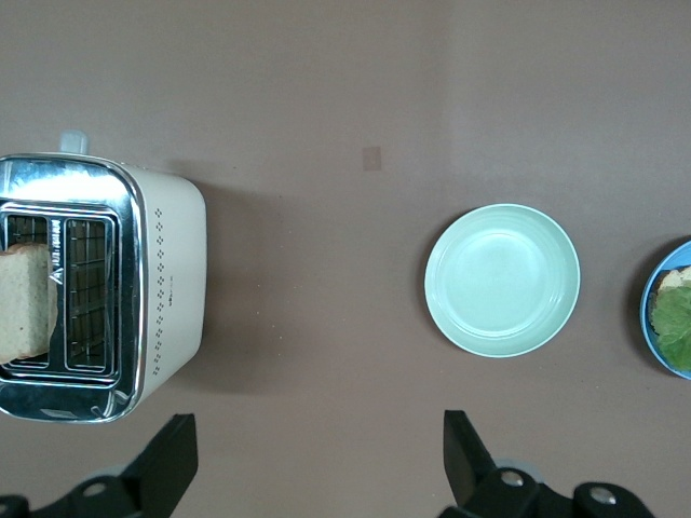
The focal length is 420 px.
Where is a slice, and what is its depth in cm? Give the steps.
Pixel: (27, 290)
Edge pixels: (28, 244), (28, 356)
Span in pixels = 356 - 244 = 112 px
Physical span ~ 10.2 cm
Distance = focal length * physical span / span in pixels = 420 * 10.2 / 112 = 38.2 cm
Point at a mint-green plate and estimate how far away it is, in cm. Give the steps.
Pixel: (502, 275)
Edge pixels: (424, 280), (579, 280)
Span in pixels = 579 - 424 = 155 px
Physical span ~ 20.0 cm
Distance = focal length * physical span / span in pixels = 420 * 20.0 / 155 = 54.2 cm
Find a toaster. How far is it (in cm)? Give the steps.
Pixel: (121, 227)
Edge pixels: (103, 159), (103, 421)
Span in pixels = 421 - 159 = 262 px
Physical span ~ 24.1 cm
Distance = focal length * physical span / span in pixels = 420 * 24.1 / 262 = 38.6 cm
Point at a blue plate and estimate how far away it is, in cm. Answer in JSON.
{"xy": [673, 261], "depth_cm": 54.0}
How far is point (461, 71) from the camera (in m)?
0.53
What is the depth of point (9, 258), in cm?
35.4
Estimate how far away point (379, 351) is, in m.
0.57
